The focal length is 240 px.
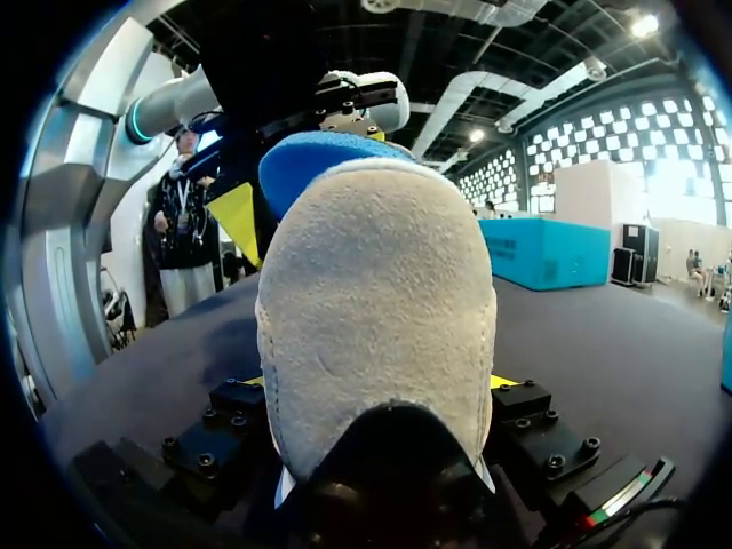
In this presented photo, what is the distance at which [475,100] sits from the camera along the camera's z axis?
447.1 centimetres

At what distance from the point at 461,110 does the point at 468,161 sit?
6.773ft

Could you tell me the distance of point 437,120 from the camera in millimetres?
5501

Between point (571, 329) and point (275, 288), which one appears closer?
point (275, 288)

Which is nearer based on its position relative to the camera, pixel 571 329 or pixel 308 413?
pixel 308 413

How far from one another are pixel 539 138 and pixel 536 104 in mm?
1293

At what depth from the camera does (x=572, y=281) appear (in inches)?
15.97

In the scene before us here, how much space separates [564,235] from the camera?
0.379 m

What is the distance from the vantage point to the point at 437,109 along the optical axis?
16.253 feet

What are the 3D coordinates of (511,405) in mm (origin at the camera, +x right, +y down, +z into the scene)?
(47, 45, 70)

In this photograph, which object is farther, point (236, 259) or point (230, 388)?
point (236, 259)

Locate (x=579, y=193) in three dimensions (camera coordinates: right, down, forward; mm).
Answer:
(4503, -1993, 3849)

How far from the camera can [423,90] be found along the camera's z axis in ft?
14.896

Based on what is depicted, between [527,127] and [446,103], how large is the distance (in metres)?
2.619

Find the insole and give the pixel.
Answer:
(325, 156)

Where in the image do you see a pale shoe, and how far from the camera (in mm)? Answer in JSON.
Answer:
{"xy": [376, 297], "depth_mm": 58}

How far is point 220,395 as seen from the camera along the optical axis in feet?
0.240

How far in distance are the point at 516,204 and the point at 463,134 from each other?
270.3 centimetres

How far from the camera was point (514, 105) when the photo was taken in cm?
416.6
